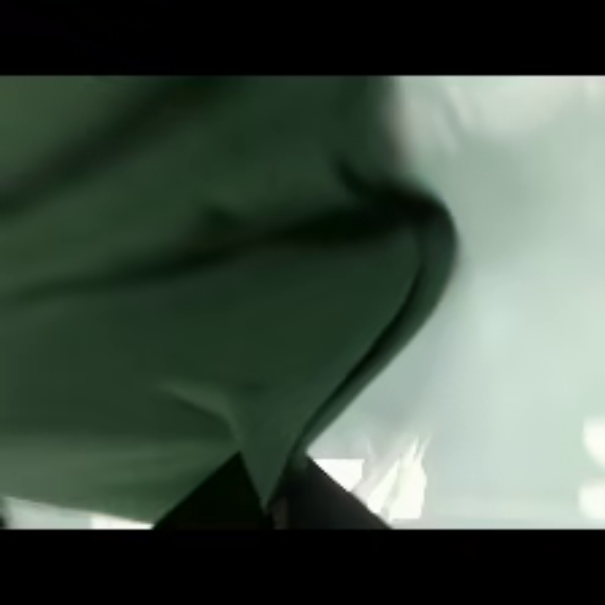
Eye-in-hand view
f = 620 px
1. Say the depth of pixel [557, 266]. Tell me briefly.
The camera is 17.2 cm from pixel [557, 266].
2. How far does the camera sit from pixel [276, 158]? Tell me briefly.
Roughly 20.2 cm from the viewpoint.
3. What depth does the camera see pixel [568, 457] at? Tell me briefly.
It's about 19.7 cm away.
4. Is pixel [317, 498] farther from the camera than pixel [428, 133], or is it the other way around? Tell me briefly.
Pixel [428, 133] is the farther one.
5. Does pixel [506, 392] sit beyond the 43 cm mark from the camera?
No
